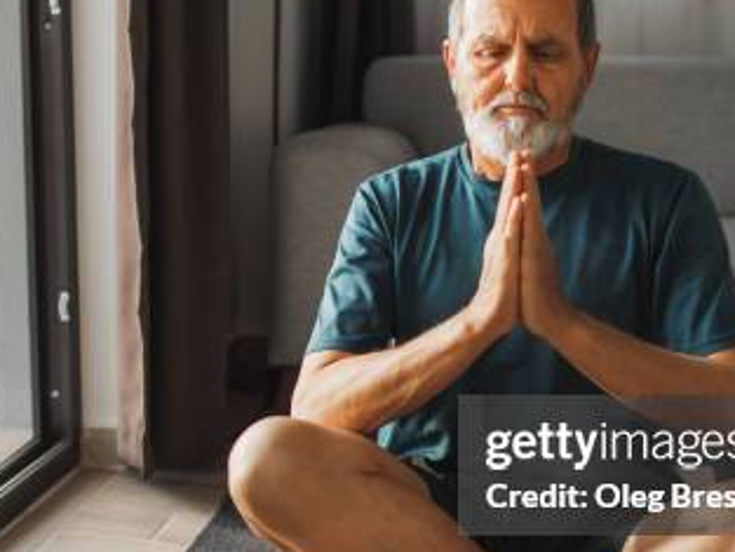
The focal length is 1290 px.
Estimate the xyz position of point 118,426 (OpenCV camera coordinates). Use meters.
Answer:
(-0.52, 0.31, 2.67)

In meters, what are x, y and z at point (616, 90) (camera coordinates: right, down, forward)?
(0.63, -0.47, 3.33)

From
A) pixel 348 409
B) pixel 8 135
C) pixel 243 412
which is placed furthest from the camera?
pixel 243 412

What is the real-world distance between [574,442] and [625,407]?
0.08m

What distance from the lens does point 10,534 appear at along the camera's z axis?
2323 mm

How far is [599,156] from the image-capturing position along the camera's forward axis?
5.44 feet

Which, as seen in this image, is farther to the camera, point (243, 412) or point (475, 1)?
point (243, 412)

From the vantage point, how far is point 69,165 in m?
2.61

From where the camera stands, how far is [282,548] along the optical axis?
1.57m

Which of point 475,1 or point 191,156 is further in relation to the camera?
point 191,156

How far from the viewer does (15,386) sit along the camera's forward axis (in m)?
2.65

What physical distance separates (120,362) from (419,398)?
126 centimetres

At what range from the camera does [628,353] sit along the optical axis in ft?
4.69

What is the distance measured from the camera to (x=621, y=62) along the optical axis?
11.1 feet

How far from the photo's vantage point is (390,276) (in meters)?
1.65

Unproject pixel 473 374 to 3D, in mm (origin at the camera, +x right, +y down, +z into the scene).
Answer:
(134, 126, 1644)

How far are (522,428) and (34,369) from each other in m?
1.33

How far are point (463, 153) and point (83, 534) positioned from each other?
3.65ft

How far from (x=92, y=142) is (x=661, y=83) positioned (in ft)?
4.92

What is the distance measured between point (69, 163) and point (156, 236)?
0.75ft

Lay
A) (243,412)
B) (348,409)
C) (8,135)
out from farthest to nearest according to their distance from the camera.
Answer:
(243,412), (8,135), (348,409)

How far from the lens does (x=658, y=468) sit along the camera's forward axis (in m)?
1.68
